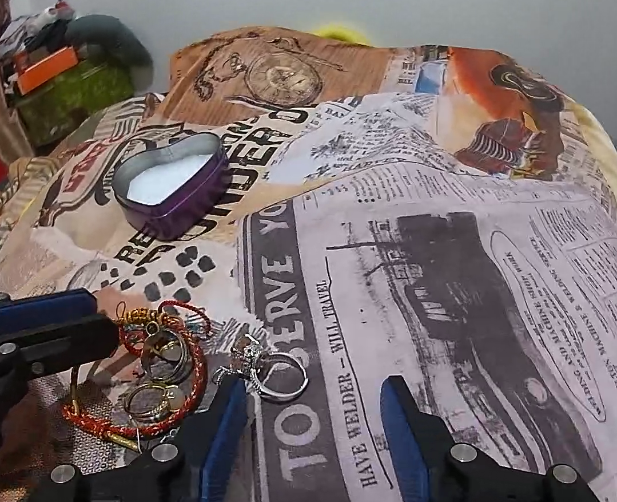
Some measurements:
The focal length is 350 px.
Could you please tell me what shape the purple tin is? The purple tin is heart-shaped.
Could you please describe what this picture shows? The picture shows a gripper's dark and blue fingers near some rings and a red braided cord bracelet, with a small open tin further back, all on fabric printed with newspaper-style text and pictures.
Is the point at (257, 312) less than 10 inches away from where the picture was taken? yes
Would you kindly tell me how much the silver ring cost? I'm sorry, but I can't tell the ring's price from the photo.
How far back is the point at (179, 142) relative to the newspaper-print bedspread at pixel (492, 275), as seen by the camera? 4.4 inches
